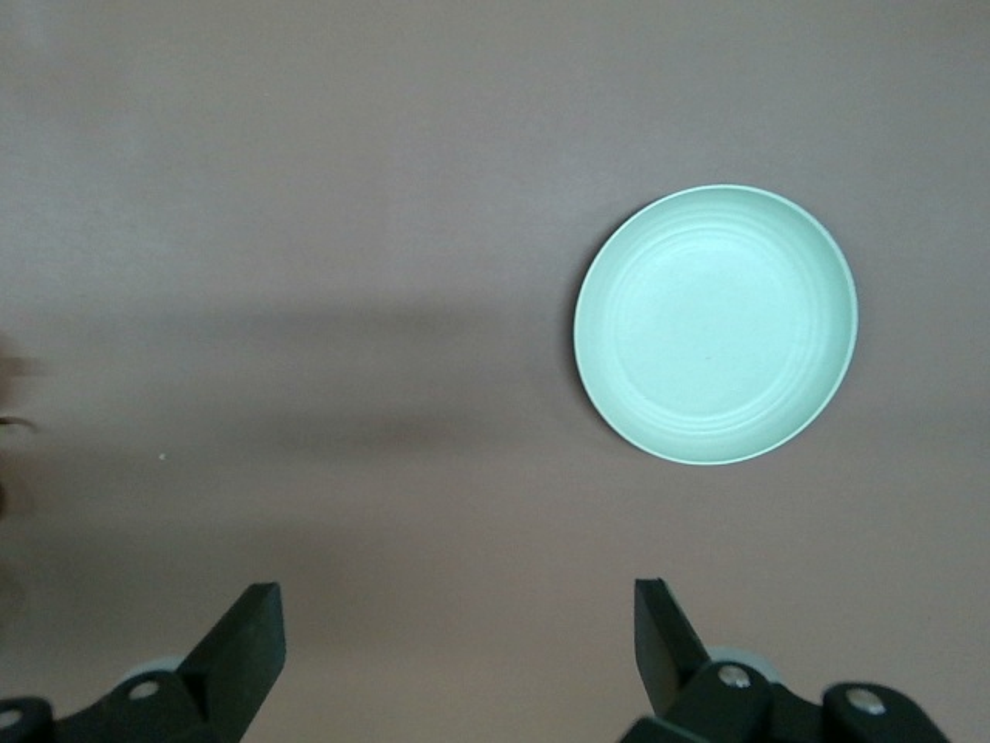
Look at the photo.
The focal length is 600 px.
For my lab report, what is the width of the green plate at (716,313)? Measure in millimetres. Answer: Around 227 millimetres across.
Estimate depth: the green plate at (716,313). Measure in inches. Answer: Close to 19.5 inches.
